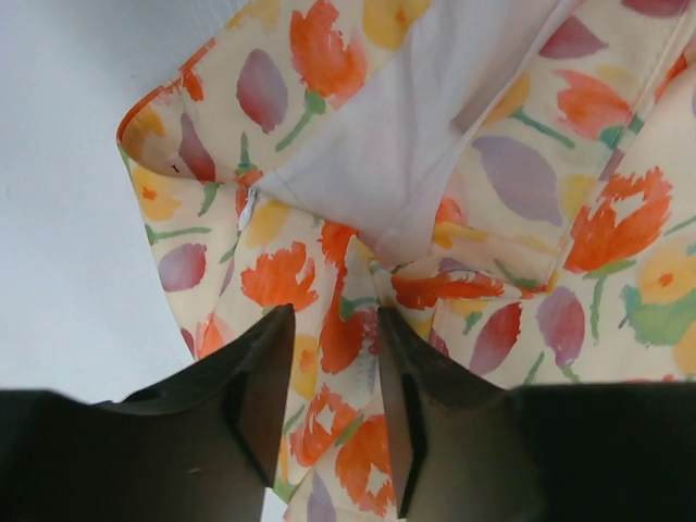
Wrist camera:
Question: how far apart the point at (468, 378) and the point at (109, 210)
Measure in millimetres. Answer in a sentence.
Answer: The estimated distance from the point at (109, 210) to the point at (468, 378) is 183 mm.

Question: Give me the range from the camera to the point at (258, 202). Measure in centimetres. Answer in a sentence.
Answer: The distance from the camera to the point at (258, 202) is 18.0 cm.

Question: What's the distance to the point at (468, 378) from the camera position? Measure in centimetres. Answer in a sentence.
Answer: Looking through the camera, the point at (468, 378) is about 8.2 cm away.

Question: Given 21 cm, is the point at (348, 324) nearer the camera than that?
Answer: yes

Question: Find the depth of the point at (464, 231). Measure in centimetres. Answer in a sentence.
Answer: The point at (464, 231) is at a depth of 14.5 cm.

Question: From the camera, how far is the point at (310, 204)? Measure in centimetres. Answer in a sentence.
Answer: The distance between the lens and the point at (310, 204) is 18.1 cm.

